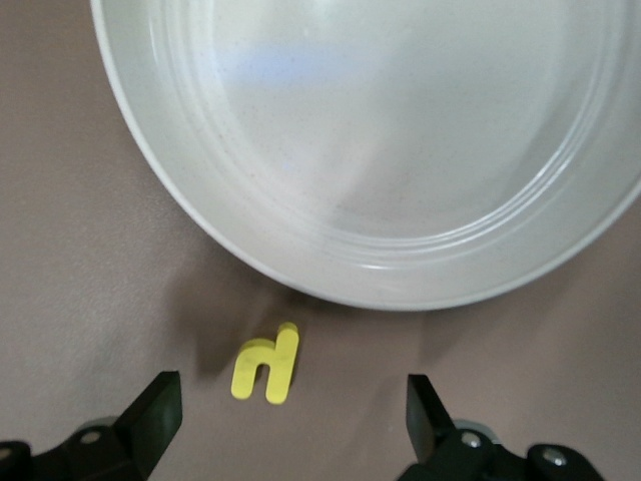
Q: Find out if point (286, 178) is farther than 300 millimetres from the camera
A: nope
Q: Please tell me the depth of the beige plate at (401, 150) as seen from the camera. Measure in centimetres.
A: 15.0 centimetres
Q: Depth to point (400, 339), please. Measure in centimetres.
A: 16.9 centimetres
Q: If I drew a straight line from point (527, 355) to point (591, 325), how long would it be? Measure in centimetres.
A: 3.2 centimetres
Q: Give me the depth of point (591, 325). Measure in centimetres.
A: 17.6 centimetres
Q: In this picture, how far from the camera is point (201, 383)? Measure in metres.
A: 0.166 metres
